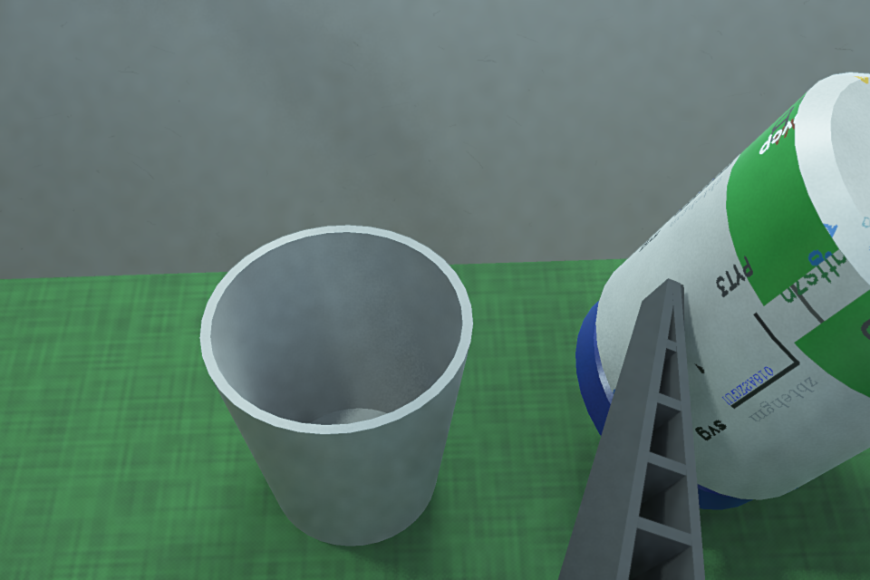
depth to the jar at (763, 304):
303 mm
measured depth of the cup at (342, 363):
410 mm
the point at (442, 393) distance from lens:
336 mm
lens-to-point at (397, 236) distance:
373 mm
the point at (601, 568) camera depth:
263 mm
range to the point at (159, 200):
789 mm
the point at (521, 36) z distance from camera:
699 mm
